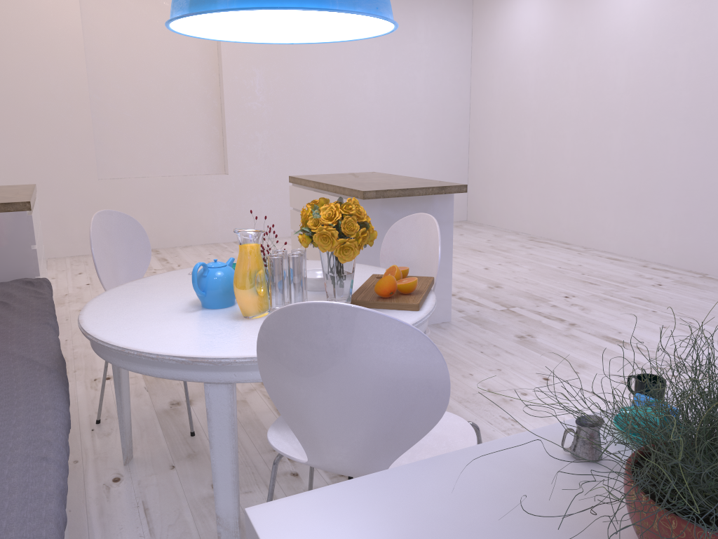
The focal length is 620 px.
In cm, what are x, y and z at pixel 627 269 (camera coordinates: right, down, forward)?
(219, 0, 507)

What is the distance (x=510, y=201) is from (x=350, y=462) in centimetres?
598

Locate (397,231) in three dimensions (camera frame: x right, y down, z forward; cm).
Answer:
(16, -16, 252)

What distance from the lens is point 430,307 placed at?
191 cm

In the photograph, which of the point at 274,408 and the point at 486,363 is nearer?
the point at 274,408

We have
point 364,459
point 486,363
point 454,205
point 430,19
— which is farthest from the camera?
point 454,205

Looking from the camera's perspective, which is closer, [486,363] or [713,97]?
[486,363]

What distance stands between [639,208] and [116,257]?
14.5 feet

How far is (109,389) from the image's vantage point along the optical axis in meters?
2.88

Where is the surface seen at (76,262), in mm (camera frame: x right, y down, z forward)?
(-2541, -60, 5586)

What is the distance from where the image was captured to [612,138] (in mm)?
5575

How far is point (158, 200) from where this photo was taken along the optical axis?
6097 millimetres

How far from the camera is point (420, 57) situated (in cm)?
701

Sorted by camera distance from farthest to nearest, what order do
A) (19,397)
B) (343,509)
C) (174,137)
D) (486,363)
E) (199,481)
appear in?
(174,137)
(486,363)
(199,481)
(19,397)
(343,509)

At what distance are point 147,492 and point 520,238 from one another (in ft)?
16.9

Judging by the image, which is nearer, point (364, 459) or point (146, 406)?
point (364, 459)

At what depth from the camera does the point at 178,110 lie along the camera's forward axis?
20.1ft

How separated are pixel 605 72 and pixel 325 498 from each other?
555 centimetres

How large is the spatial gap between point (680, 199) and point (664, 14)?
148cm

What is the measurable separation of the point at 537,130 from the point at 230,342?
5518mm

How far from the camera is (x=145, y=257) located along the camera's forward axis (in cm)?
282

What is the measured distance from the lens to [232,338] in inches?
65.1

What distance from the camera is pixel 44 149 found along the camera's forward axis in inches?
220
